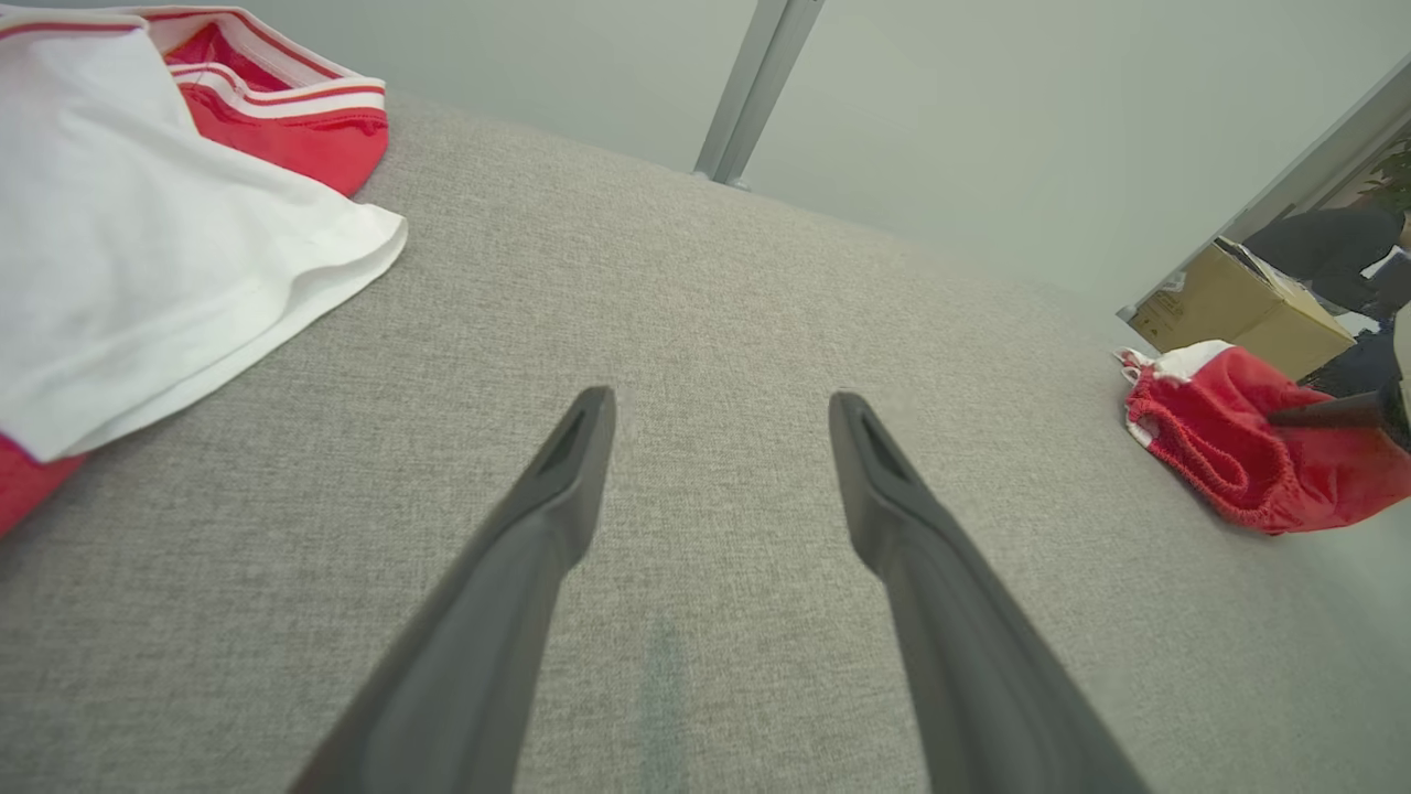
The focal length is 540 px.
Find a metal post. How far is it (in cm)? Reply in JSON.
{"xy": [756, 89], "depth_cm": 60.9}
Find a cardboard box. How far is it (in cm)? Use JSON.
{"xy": [1235, 302], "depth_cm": 87.8}
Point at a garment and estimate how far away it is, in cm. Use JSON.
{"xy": [1246, 451], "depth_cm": 31.4}
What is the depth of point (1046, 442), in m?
0.286
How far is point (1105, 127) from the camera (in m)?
0.701
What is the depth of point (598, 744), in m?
0.126
